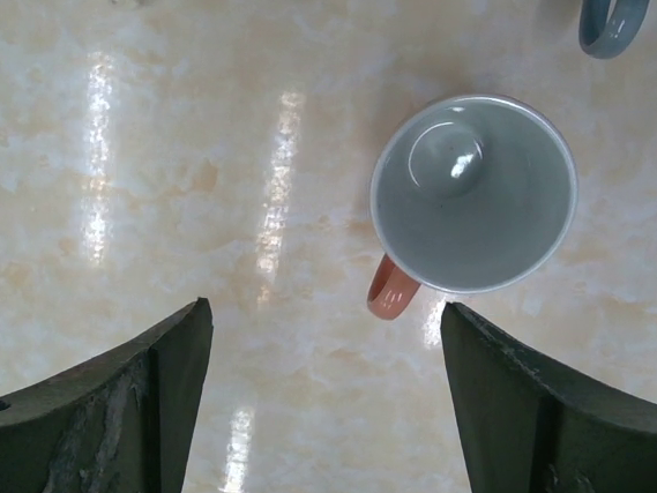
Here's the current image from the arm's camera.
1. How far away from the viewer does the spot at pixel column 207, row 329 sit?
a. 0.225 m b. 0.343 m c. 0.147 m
c. 0.147 m
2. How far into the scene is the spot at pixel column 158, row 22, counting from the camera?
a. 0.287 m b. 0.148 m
a. 0.287 m
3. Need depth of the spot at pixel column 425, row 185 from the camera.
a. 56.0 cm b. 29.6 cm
b. 29.6 cm
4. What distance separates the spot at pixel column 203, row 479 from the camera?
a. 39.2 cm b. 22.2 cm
a. 39.2 cm
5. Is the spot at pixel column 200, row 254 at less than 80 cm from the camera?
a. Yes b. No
a. Yes
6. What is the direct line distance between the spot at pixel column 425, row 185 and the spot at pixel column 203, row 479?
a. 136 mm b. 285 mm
b. 285 mm
